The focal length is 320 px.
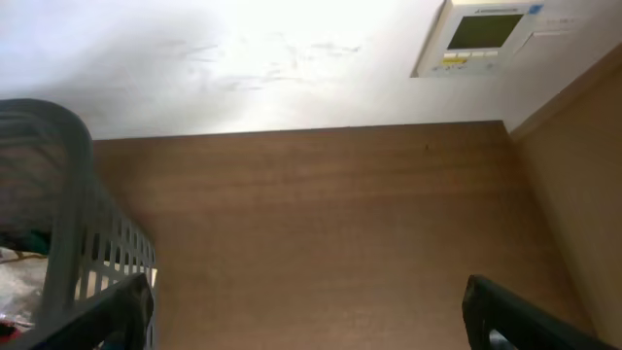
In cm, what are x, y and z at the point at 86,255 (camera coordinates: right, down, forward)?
(-17.4, 6.4, 24.6)

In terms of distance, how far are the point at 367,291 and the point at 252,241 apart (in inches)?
7.58

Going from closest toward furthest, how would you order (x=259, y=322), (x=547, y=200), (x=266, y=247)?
(x=259, y=322) < (x=266, y=247) < (x=547, y=200)

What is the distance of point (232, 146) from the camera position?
579mm

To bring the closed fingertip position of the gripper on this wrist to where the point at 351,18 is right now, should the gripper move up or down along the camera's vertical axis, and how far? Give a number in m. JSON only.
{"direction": "up", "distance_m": 0.231}

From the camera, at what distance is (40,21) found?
0.36 meters

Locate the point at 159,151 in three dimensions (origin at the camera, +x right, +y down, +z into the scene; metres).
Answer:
(-0.268, -0.041, 0.569)

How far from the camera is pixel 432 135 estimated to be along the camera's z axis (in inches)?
23.90

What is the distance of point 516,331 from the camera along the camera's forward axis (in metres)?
0.07

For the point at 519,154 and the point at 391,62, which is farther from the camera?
the point at 519,154

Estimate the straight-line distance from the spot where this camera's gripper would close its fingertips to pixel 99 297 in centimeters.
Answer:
5.4

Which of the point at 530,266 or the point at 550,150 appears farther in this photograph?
the point at 550,150

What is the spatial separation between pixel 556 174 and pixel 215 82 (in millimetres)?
613

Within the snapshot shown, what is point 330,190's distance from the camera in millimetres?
545

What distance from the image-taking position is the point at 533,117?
619 mm

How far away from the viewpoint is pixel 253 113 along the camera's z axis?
0.55 m

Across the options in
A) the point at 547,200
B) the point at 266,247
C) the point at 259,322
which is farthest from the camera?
the point at 547,200

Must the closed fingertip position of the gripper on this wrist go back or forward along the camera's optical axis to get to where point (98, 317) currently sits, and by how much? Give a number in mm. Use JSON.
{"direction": "back", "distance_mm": 23}

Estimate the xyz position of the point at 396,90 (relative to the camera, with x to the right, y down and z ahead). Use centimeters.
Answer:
(14.8, -13.9, 52.9)

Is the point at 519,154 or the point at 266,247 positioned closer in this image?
the point at 266,247

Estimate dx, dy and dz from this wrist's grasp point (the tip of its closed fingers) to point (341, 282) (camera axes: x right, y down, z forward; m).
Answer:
(0.051, 0.129, 0.380)

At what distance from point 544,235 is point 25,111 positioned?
70.5cm

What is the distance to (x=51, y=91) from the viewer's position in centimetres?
45.6

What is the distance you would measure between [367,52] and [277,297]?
377mm

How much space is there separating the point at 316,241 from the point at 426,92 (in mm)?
313

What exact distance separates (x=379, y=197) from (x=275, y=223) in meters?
0.18

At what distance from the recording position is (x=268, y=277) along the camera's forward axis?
1.558ft
